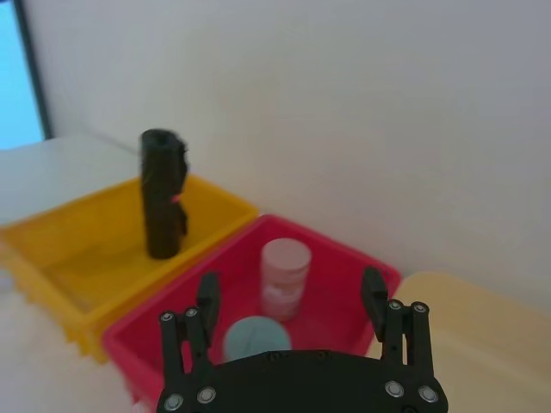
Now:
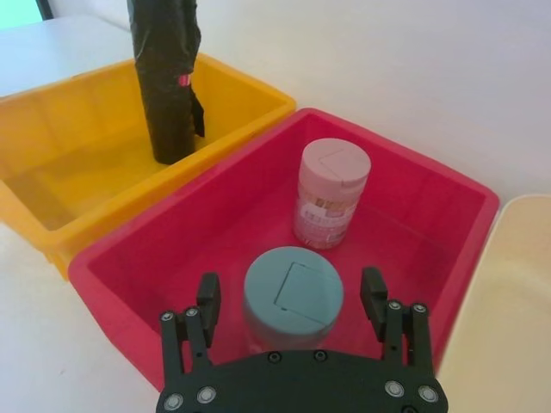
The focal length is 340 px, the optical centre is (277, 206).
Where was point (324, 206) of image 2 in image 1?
[280, 288]
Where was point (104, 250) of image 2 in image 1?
[126, 325]
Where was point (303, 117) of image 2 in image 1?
[264, 221]
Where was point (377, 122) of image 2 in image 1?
[321, 220]
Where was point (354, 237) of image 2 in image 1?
[305, 310]
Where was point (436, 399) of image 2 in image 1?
on the gripper
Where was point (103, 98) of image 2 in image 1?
[109, 209]
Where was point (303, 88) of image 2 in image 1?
[263, 195]
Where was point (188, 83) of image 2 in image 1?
[178, 200]
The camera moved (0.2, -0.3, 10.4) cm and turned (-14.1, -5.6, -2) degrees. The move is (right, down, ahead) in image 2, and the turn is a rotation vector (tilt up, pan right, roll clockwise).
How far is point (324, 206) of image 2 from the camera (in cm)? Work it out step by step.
In image 1: (280, 288)
Lens distortion: small
Without the rotation = (280, 288) rotated by (14.1, 5.6, 2) degrees = (312, 204)
Disparity in x = 312 - 324 = -12 px
Pixels from centre = 312 - 277 = 35 px
Depth = (focal length * move right - pixels from centre * move ahead) / disparity = (340 * 0.2 - 35 * 10.4) / (-12) = (68 - 364) / (-12) = -296 / (-12) = 24.7 cm
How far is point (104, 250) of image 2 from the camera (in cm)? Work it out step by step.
In image 1: (126, 325)
Lens distortion: small
Without the rotation = (126, 325) rotated by (14.1, 5.6, 2) degrees = (168, 230)
Disparity in x = 168 - 104 = 64 px
Pixels from centre = 168 - 277 = -109 px
Depth = (focal length * move right - pixels from centre * move ahead) / disparity = (340 * 0.2 - (-109) * 10.4) / 64 = (68 - (-1133.6)) / 64 = 1201.6 / 64 = 18.8 cm
